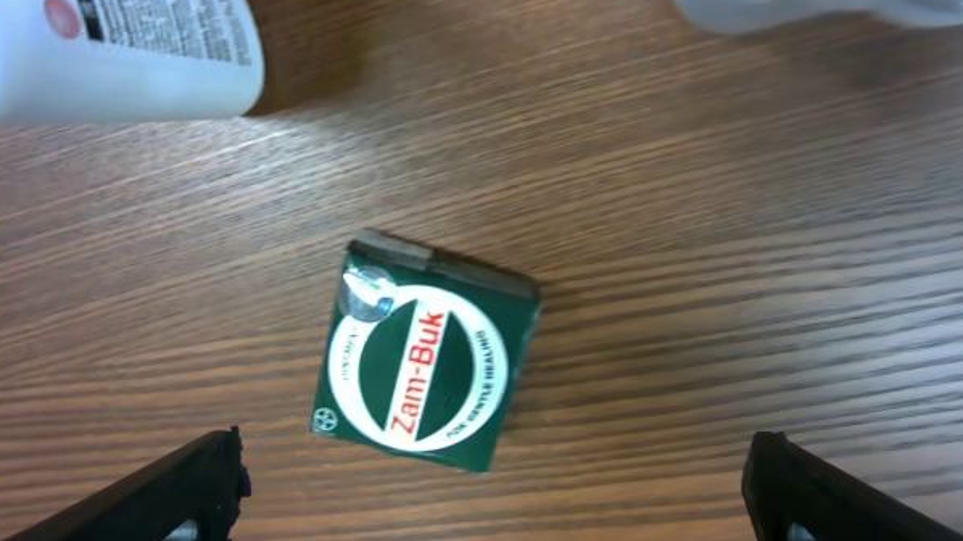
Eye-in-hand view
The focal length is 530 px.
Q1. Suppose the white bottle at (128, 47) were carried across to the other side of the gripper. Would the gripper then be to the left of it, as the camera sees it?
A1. yes

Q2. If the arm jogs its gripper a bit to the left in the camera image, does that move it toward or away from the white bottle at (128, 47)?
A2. toward

